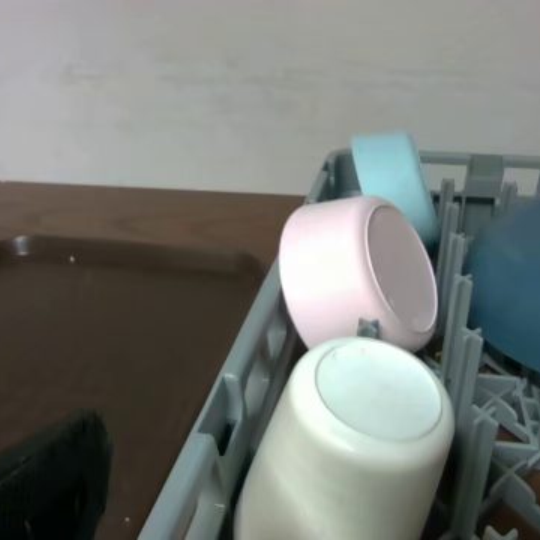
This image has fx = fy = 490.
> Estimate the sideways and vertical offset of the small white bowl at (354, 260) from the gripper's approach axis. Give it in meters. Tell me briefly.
It's 0.006 meters right and 0.036 meters down.
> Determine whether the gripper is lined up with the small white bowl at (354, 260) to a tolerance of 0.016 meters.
Nope
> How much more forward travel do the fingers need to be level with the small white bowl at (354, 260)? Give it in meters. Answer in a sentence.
The fingertips would come level with the small white bowl at (354, 260) after a forward move of 0.174 meters.
